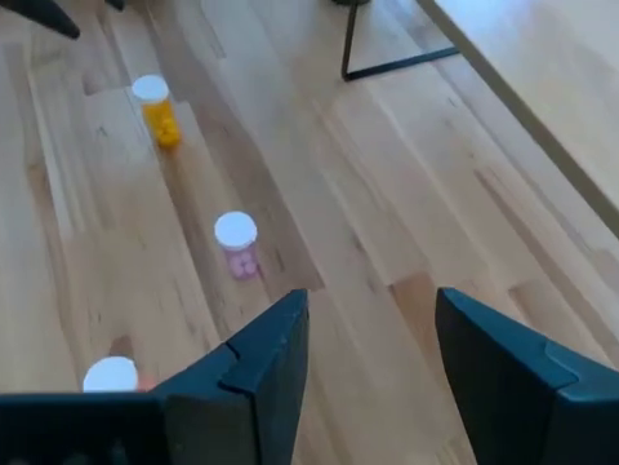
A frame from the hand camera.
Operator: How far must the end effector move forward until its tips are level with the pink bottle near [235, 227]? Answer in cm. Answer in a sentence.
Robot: The gripper's remaining advance to be level with the pink bottle near [235, 227] is 16.7 centimeters.
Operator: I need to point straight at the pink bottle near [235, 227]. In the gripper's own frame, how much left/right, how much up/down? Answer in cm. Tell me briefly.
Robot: You'd move 8.1 centimeters to the left and 3.9 centimeters down.
